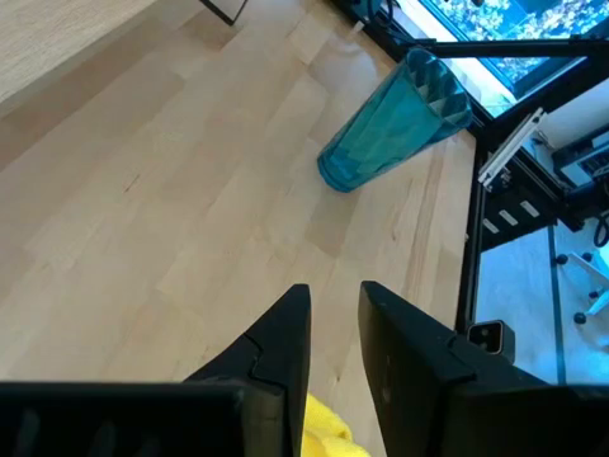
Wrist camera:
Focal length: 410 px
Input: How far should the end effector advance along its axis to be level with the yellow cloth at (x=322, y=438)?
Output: Approx. 15.4 centimeters
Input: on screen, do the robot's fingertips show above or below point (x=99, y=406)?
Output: Above
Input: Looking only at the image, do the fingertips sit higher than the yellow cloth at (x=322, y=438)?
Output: Yes
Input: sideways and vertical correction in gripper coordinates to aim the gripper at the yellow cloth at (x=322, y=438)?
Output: Right by 1.7 centimeters / down by 21.0 centimeters
